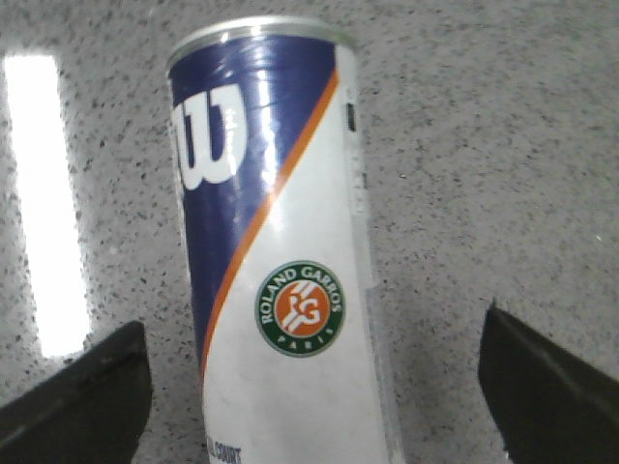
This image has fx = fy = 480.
Operator: alignment move for the tennis can seen at x=297, y=387?
(1) left 0.6 cm, then up 3.0 cm
(2) left 0.6 cm, then down 3.0 cm
Robot: (2)
Operator: Can you tell how far the tennis can seen at x=297, y=387 is from the camera?
(1) 28.5 cm
(2) 14.9 cm
(3) 7.8 cm
Robot: (2)
